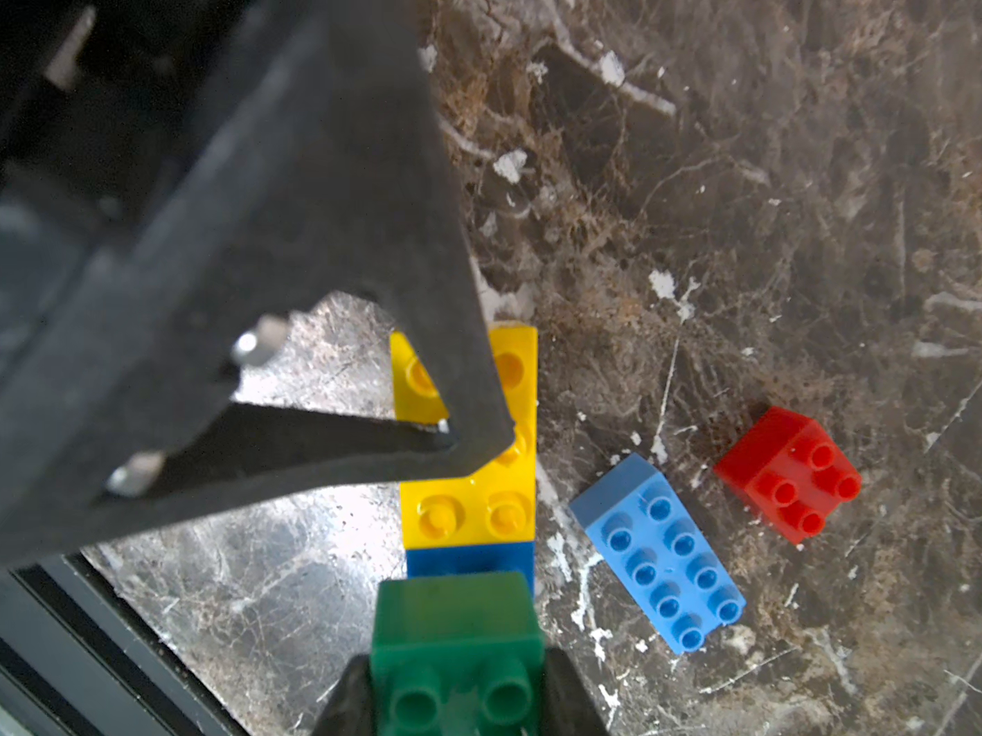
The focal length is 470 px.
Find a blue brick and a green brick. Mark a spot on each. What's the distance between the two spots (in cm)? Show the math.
Blue brick: pixel (634, 517), depth ≈ 15.9 cm
Green brick: pixel (458, 638), depth ≈ 8.5 cm
Difference across the image ≈ 6.0 cm
Depth difference = 15.9 - 8.5 = 7.4 cm
Total distance = √(difference across the image² + depth difference²) = √(6.0² + 7.4²) = 9.5 cm
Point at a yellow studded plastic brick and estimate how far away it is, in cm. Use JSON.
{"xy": [476, 509], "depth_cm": 10.7}
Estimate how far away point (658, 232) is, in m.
0.15
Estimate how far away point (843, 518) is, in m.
0.19
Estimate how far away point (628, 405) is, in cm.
16.9
